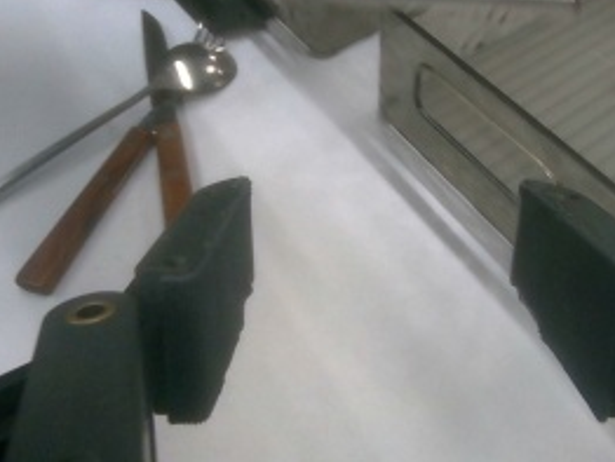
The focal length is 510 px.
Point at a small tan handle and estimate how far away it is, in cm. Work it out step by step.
Position in the image: (45, 268)
Edges: (29, 289), (147, 132)
Size in the image = √((147 - 29)² + (289 - 132)²) = 196 px
True size ≈ 9.6 cm
Depth = focal length · true size / size in the image = 510 · 9.6 / 196 = 25.0 cm
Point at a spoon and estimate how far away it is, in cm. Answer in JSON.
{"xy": [200, 69], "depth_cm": 30.1}
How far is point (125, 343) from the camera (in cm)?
6.1
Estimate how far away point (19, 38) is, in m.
0.34
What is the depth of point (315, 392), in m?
0.20
